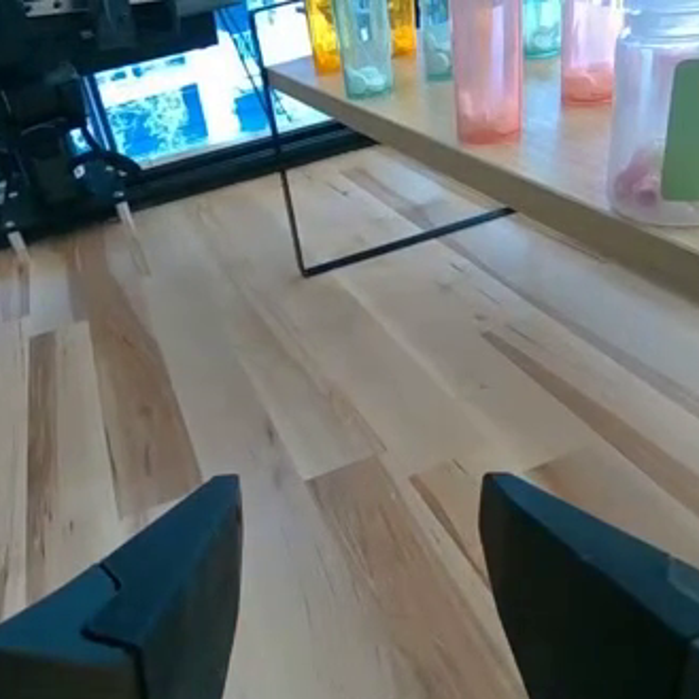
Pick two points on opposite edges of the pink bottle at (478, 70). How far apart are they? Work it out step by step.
Physical span ≈ 2.1 cm
Edges: (455, 72), (521, 69)
Span in pixels = √((521 - 455)² + (72 - 69)²) = 66 px
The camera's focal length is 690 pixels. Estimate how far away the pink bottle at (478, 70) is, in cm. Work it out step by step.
Distance from the camera = focal length · physical span / span in pixels = 690 · 2.1 / 66 = 22.0 cm
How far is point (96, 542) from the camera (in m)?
0.317
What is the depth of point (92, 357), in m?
0.464
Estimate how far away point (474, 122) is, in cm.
23.4
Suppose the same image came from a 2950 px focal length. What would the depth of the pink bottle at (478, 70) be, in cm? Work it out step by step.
Distance from the camera = focal length · physical span / span in pixels = 2950 · 2.1 / 66 = 93.9 cm
